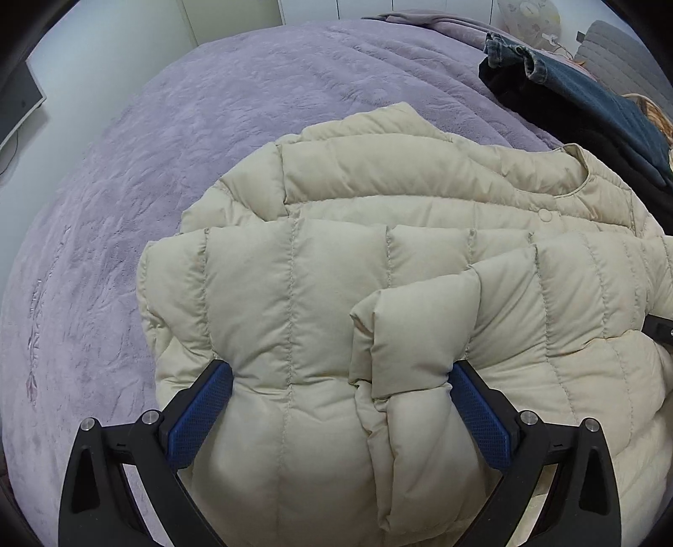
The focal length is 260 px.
By my estimate, pixel (152, 107) is 0.335 meters from the camera.
Relative to the camera, pixel (222, 443) sits at a depth of 0.082 meters.
Between pixel (283, 81) and pixel (210, 128), the more distant from the lens is pixel (283, 81).
The estimated depth of pixel (197, 313) from the camera is 0.099 meters.
The image puts pixel (413, 164) at a depth of 0.124 meters.
In this image, the depth of pixel (293, 138) is roughly 0.138 meters.
The straight-line distance between pixel (197, 313) and pixel (293, 138) is 0.113 meters.
